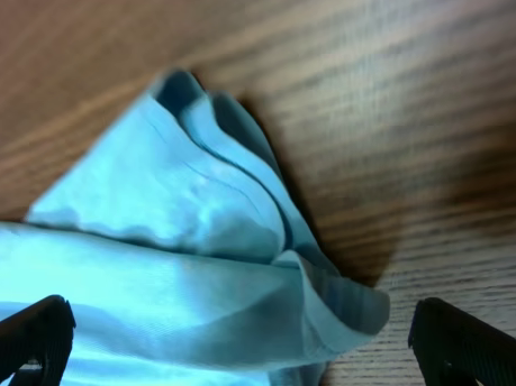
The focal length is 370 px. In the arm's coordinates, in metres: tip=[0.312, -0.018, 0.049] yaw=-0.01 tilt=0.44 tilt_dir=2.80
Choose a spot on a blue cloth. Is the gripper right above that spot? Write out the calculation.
Blue cloth: pixel (163, 236)
Going straight down, the gripper lands at: (294, 242)
Error right in the image: about -0.059 m
Error up in the image: about -0.009 m
Image right, in the arm's axes = (cos(yaw), sin(yaw)) = (cos(-0.01), sin(-0.01)) = (1.000, -0.010)
Image up, in the arm's axes = (-sin(yaw), cos(yaw)) = (0.010, 1.000)
Move = error right * image right + error up * image up = -0.059 * (1.000, -0.010) + (-0.009) * (0.010, 1.000) = (-0.059, -0.008) m
New position = tip + move = (0.312, -0.018) + (-0.059, -0.008) = (0.253, -0.026) m
Distance to move = sqrt((-0.059)^2 + (-0.008)^2) = 0.060 m
Lined up (within 0.02 m)? 0.060 >= 0.02, so no
